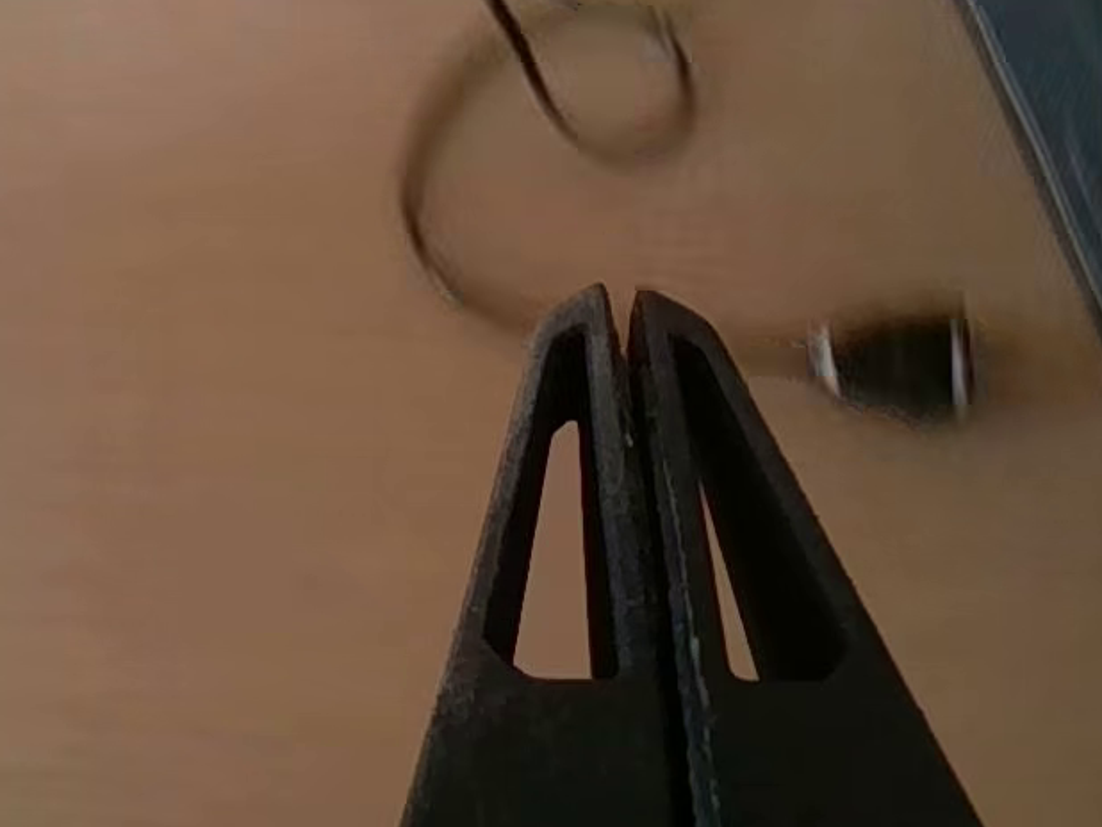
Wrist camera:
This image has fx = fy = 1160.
**Question:** How much is the width of the chunky black plug at (892,368)? Use cm.
**Answer:** 2.9

**Question:** How much does the chunky black plug at (892,368) measure along its longest side? Use cm.
**Answer:** 4.1

